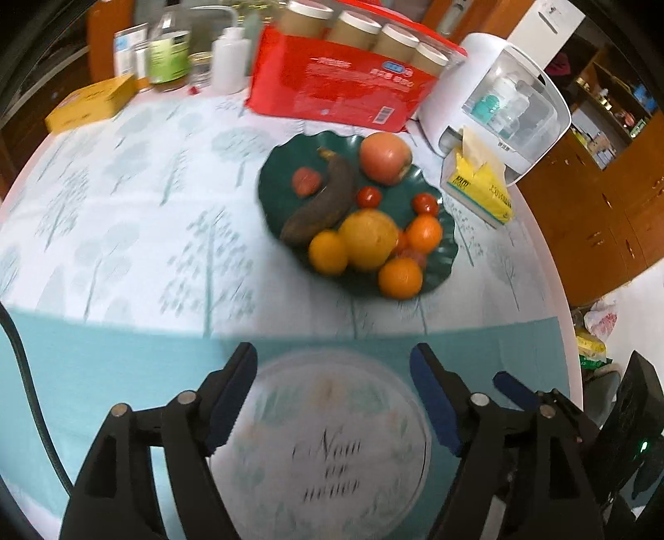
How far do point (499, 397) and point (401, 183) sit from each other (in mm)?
318

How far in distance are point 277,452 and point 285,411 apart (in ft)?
0.119

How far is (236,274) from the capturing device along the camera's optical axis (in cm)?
21.7

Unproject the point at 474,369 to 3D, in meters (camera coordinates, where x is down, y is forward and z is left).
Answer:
(0.103, 0.254, -0.169)

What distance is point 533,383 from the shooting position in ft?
0.911

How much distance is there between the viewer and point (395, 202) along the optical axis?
1.035ft

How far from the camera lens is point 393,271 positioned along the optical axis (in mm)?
216

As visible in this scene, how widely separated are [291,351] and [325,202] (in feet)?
0.449

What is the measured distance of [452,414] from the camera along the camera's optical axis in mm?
68

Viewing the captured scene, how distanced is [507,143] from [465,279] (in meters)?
0.310

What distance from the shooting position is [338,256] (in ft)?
0.701

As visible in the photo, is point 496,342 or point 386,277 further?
point 496,342

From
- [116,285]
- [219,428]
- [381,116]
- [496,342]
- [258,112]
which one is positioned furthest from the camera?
[381,116]

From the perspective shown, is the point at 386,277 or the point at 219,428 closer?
the point at 219,428

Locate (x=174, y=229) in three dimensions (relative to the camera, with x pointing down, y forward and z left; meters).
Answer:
(-0.051, 0.214, 0.154)

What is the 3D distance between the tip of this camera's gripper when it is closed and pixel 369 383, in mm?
106

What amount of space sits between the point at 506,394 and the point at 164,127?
52.1 centimetres

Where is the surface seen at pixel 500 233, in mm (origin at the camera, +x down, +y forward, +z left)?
(-89, 391, -314)

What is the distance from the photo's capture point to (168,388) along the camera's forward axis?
0.159m

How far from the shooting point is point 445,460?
0.198 m

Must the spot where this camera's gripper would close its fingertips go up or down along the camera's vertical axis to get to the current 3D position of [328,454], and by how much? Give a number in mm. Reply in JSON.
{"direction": "down", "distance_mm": 108}

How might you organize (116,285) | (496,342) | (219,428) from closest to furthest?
(219,428), (116,285), (496,342)

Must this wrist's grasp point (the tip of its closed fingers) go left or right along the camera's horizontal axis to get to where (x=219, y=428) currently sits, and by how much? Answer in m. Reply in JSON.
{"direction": "left", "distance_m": 0.036}

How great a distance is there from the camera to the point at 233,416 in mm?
79

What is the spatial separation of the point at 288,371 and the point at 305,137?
271mm

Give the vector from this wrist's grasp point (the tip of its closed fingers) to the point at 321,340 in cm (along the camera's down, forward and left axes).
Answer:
(1.7, 8.6, 0.8)

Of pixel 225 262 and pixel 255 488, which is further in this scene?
pixel 225 262
